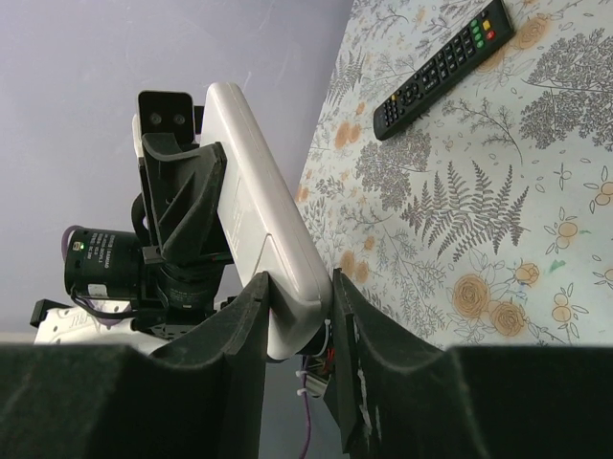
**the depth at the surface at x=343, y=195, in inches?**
The camera is separated from the surface at x=343, y=195 by 22.7 in.

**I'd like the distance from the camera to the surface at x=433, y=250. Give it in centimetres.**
In this image, the depth of the surface at x=433, y=250 is roughly 38.6 cm.

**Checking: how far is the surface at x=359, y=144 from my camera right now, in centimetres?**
From the viewpoint of this photo, the surface at x=359, y=144 is 55.8 cm away.

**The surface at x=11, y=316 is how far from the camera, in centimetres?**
The surface at x=11, y=316 has a depth from the camera of 66.5 cm.

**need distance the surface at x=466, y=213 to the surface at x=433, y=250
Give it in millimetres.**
The actual distance between the surface at x=466, y=213 and the surface at x=433, y=250 is close to 52 mm.

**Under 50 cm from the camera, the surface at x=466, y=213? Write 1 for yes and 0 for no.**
1

